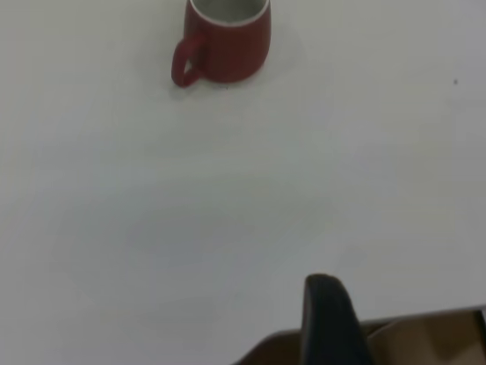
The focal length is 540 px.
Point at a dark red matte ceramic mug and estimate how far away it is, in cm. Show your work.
Location: (225, 44)
Edges: (184, 29), (270, 29)
Apparent size = 270 - 184 = 86 px
Physical size: about 8.6 cm
Depth = focal length * physical size / apparent size = 540 * 8.6 / 86 = 54.0 cm
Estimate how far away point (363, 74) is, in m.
0.593
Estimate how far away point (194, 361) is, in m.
0.456
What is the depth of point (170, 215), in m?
0.512
